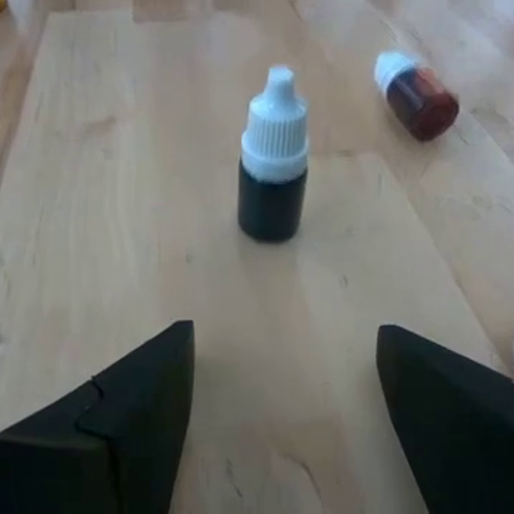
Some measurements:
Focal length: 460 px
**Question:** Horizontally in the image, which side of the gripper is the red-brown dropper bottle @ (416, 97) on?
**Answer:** right

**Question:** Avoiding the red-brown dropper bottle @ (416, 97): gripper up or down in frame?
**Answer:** down

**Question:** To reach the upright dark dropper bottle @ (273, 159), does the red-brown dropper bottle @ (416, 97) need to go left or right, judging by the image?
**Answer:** left

